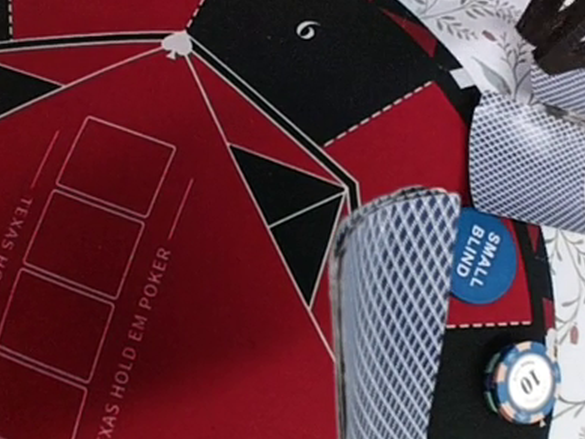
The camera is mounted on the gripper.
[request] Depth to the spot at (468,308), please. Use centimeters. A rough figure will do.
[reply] Close to 23cm.
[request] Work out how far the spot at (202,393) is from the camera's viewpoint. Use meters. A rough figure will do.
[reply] 0.20m.
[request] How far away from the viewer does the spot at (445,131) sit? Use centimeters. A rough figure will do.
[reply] It's about 26cm away.
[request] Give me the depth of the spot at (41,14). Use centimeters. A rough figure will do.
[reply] It's roughly 23cm from the lens.
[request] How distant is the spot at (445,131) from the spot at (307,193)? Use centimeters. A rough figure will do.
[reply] Approximately 8cm.
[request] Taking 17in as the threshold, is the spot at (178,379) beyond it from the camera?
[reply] No
